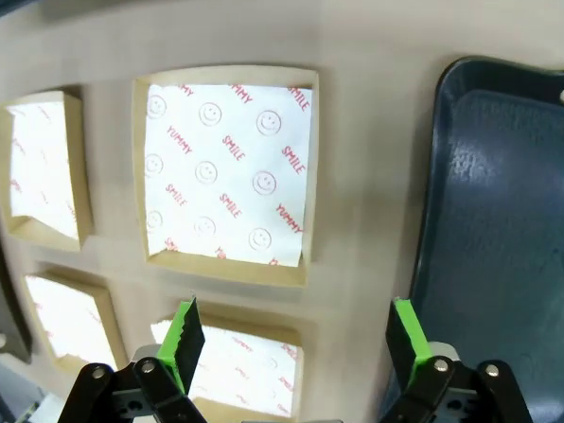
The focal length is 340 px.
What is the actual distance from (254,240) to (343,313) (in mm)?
94

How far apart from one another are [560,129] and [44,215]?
47.8 cm

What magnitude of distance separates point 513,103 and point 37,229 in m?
0.449

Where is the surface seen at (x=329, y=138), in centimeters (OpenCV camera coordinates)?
(3.2, -5.0, 22.9)

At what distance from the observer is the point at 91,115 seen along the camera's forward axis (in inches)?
10.30

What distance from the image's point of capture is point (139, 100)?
226 mm

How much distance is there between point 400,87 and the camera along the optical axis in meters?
0.208

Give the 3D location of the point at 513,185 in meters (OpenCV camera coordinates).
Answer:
(0.165, -0.019, 0.206)

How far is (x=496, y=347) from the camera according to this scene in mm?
245

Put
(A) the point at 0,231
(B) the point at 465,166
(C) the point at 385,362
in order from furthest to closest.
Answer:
(A) the point at 0,231
(C) the point at 385,362
(B) the point at 465,166

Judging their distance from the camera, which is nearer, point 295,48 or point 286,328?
point 295,48

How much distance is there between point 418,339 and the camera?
0.100 metres

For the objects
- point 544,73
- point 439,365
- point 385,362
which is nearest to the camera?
point 439,365

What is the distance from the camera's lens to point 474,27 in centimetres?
18.3

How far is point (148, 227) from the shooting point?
27.1 centimetres

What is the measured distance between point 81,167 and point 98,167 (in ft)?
0.058

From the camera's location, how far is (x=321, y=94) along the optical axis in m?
0.221

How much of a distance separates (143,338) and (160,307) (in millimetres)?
58

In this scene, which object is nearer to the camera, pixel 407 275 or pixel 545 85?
pixel 545 85

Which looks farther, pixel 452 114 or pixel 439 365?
pixel 452 114

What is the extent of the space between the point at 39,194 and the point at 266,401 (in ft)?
1.062

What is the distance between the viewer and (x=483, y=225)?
0.720ft

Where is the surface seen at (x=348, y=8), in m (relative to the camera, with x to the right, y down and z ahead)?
(0.044, -0.135, 0.198)
